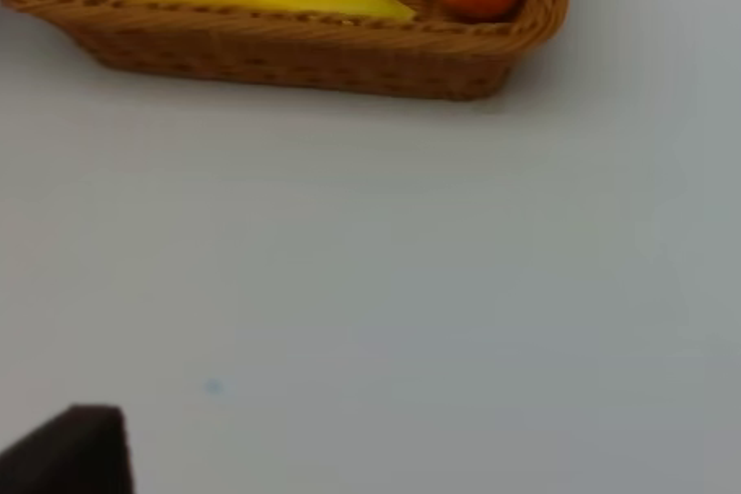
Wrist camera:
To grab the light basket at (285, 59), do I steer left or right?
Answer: Left.
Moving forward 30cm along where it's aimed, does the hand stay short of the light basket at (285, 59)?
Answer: yes
